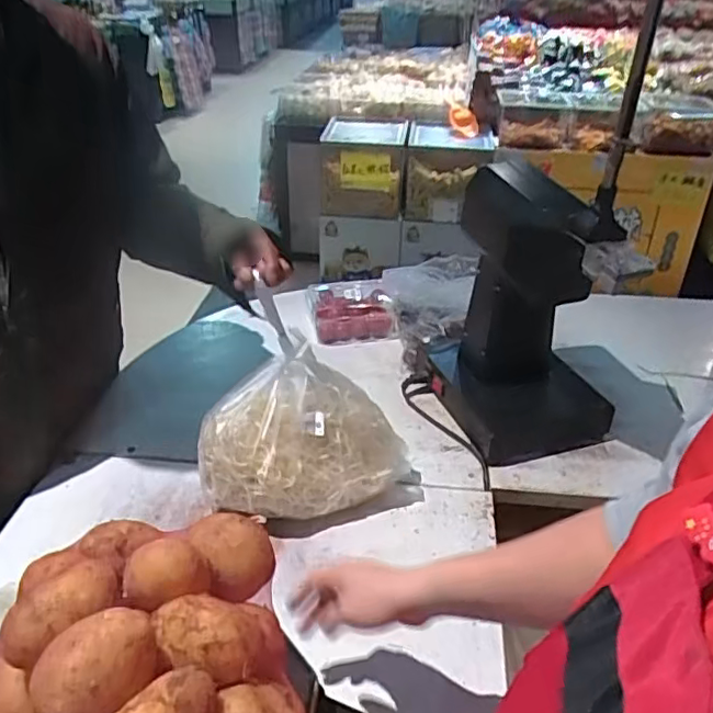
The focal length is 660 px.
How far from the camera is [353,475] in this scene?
85.7cm

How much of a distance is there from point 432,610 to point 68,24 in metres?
0.86

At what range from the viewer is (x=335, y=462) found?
0.85 m

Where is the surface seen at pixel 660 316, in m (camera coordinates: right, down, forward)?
(0.587, -0.077, 1.264)

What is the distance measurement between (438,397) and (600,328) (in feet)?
1.33

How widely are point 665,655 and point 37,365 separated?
2.799 feet

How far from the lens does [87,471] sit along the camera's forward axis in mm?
927

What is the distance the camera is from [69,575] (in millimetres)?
411

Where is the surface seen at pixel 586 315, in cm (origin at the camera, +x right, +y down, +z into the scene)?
(43.4, -7.8, 123.9)

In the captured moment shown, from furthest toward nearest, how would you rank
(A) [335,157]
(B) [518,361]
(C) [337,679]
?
(A) [335,157] → (B) [518,361] → (C) [337,679]

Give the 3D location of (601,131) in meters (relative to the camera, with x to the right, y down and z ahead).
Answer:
(0.867, -0.797, 2.318)

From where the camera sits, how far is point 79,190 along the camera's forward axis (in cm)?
88.3

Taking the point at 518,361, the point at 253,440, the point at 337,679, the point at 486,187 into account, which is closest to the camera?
the point at 337,679

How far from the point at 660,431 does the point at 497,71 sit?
5.847 ft

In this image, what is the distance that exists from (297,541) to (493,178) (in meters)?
0.56

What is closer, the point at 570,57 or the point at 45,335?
the point at 45,335

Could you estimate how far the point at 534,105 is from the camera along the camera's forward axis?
2310 mm

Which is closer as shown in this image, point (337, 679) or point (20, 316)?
point (337, 679)

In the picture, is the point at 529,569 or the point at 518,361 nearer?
the point at 529,569

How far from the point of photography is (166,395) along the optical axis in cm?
115.7

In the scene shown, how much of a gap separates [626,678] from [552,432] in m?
0.74

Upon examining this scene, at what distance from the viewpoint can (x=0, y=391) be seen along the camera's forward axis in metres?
0.86

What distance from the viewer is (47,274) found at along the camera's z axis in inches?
33.96
